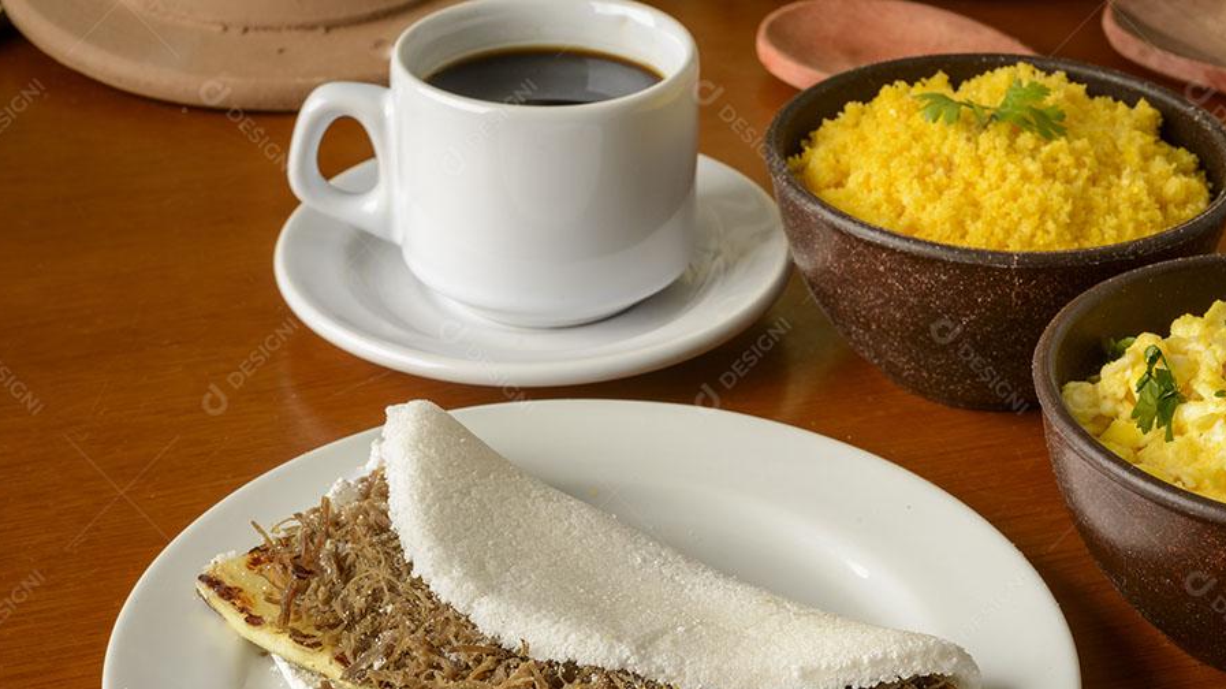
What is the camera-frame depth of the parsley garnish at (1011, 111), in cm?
63.6
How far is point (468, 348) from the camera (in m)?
0.665
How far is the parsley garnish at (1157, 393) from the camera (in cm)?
54.8
